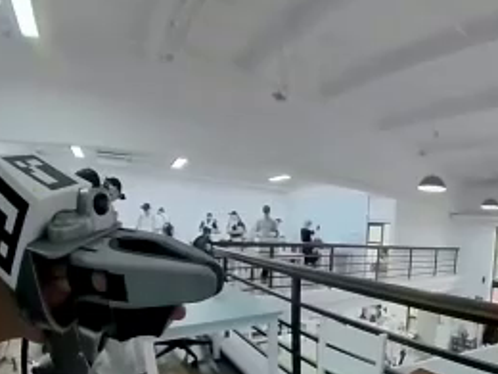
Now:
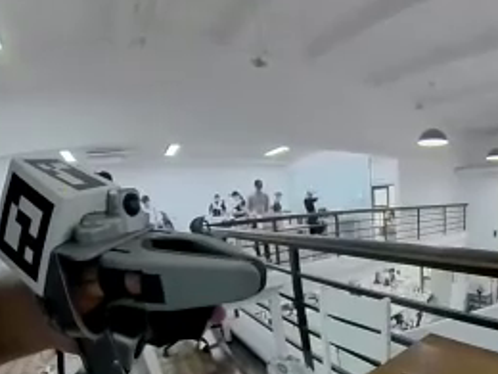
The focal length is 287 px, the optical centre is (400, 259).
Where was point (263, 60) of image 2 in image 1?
[282, 94]
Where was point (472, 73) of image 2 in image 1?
[474, 127]
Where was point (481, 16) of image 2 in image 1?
[488, 76]
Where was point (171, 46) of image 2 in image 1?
[196, 66]
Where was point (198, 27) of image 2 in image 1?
[224, 53]
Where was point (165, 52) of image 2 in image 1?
[190, 71]
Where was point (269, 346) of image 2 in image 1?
[259, 368]
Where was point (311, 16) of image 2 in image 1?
[331, 58]
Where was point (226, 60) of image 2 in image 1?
[246, 87]
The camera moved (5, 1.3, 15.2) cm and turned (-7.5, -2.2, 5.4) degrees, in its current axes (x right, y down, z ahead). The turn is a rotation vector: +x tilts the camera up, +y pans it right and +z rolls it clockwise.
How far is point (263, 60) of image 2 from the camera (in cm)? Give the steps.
In image 1: (282, 94)
Lens distortion: too large to triangulate
Depth ≈ 289.0 cm
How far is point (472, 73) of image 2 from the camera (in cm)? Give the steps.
In image 1: (474, 127)
Lens distortion: too large to triangulate
Depth ≈ 470.9 cm
